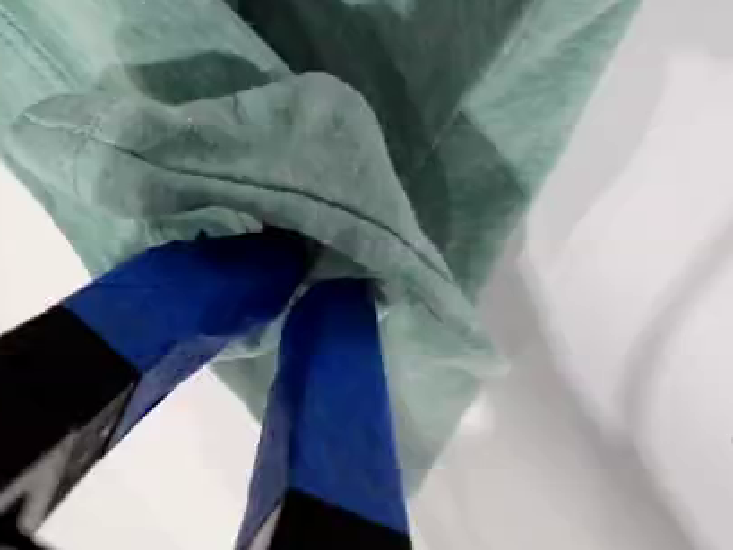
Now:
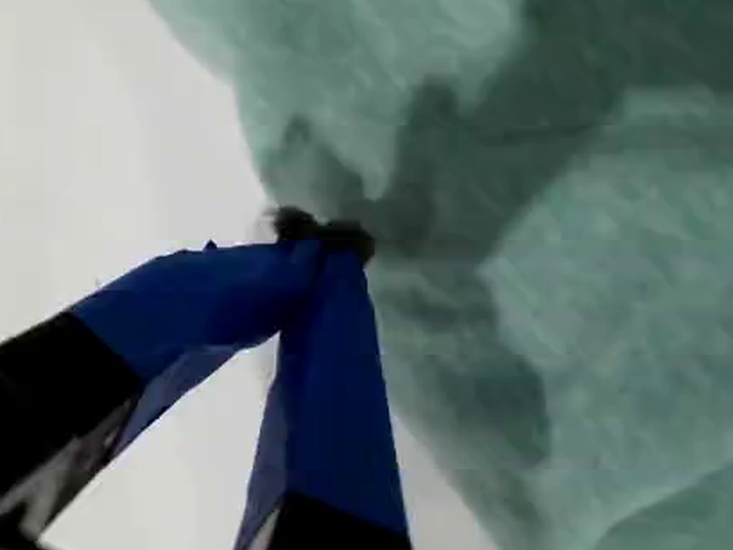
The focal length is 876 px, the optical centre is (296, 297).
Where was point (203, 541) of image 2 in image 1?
[189, 458]
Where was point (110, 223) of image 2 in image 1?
[40, 224]
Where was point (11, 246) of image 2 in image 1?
out of view
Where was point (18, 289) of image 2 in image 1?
out of view
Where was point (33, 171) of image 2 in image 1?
out of view
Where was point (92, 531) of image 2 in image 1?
[106, 482]
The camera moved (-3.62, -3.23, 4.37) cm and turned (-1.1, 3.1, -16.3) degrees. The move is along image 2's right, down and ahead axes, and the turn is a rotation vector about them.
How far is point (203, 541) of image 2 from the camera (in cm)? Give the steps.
Match in image 1: (189, 458)
Lens distortion: small
Without the rotation = (189, 458) rotated by (1.1, -3.1, 16.3) degrees = (103, 399)
Parallax in y = 399 - 541 = -142 px
Pixels from centre = 399 - 297 = 102 px
Depth = (focal length × move down - pixels from centre × move ahead) / parallax = (876 × (-3.23) - 102 × 4.37) / (-142) = (-2829.48 - 445.74) / (-142) = -3275.22 / (-142) = 23.1 cm
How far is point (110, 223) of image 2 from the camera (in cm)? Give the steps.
Match in image 1: (40, 224)
Lens distortion: small
Without the rotation = (40, 224) rotated by (1.1, -3.1, 16.3) degrees = (22, 129)
Parallax in y = 129 - 223 = -94 px
Pixels from centre = 129 - 297 = -168 px
Depth = (focal length × move down - pixels from centre × move ahead) / parallax = (876 × (-3.23) - (-168) × 4.37) / (-94) = (-2829.48 - (-734.16)) / (-94) = -2095.32 / (-94) = 22.3 cm
